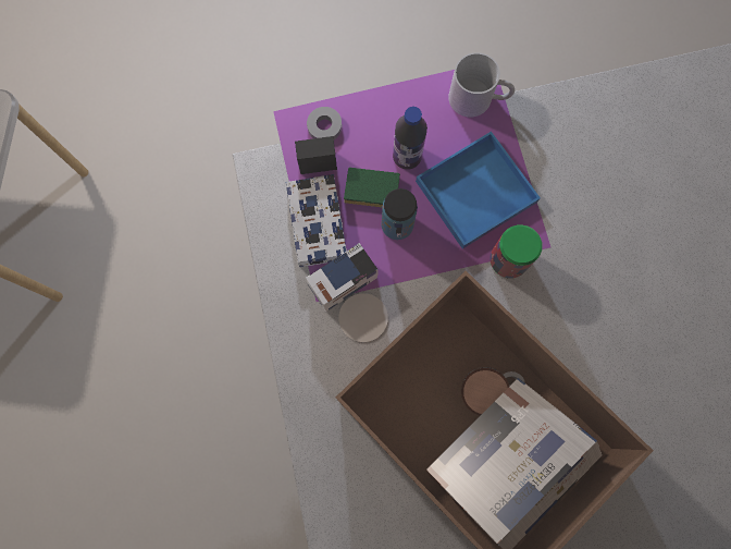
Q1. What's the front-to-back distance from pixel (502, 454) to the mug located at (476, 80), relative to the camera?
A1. Around 0.29m

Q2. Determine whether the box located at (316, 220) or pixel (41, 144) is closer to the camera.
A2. The box located at (316, 220)

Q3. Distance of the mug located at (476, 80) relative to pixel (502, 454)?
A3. Around 0.74m

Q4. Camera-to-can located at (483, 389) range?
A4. Around 1.25m

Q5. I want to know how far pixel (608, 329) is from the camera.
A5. Around 1.32m

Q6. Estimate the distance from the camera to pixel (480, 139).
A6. Around 1.38m

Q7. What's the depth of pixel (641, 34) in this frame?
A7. Around 2.14m

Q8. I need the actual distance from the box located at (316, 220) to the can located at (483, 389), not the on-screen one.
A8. Around 0.44m

